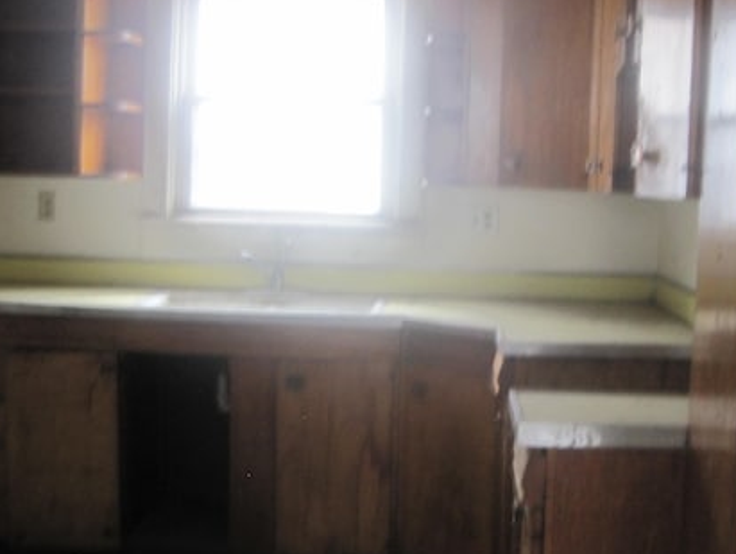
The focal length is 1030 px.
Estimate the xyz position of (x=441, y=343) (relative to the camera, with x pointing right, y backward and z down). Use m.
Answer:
(0.22, -3.00, 0.19)

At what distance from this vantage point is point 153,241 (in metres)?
3.73

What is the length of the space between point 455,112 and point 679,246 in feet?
2.75

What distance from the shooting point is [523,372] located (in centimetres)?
264

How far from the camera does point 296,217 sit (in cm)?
368

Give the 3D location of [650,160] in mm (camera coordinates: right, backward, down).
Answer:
(640, -2298, -263)

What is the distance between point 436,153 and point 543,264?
1.95 feet

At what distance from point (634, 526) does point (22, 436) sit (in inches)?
85.3

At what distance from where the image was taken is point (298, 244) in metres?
3.66

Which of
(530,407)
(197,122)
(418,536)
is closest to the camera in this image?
(530,407)

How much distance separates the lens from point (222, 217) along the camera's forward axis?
370 cm

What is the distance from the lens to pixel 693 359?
1698 mm

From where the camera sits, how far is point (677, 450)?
1714 millimetres

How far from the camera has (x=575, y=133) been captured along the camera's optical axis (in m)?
3.12

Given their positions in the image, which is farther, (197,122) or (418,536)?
(197,122)

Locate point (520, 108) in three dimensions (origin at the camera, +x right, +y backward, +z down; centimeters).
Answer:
(47, -317, -52)

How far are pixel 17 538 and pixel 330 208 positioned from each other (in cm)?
150

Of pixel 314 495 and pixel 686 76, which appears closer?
pixel 686 76

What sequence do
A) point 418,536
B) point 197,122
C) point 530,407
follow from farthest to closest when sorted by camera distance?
point 197,122 → point 418,536 → point 530,407

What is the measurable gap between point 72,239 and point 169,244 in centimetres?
36

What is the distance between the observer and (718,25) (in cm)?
158

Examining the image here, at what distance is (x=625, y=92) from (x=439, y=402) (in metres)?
1.03
